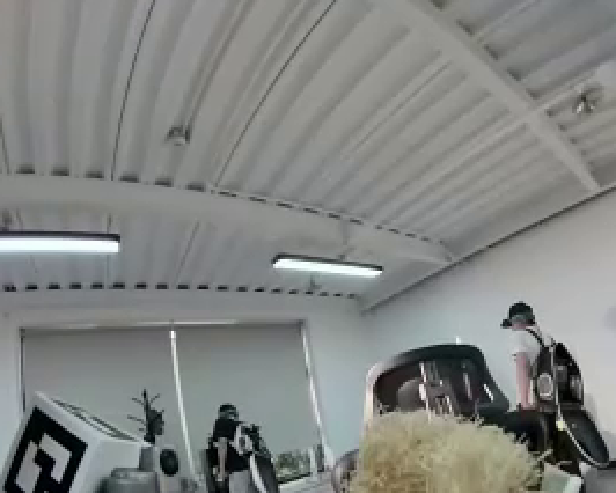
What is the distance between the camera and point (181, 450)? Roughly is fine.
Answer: 387 cm
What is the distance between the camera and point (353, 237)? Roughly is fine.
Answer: 367 cm
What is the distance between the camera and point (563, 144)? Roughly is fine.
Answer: 232 cm
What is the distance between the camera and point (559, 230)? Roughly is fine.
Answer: 310 cm
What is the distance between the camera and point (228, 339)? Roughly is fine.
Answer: 475 cm
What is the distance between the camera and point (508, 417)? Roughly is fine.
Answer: 60 cm
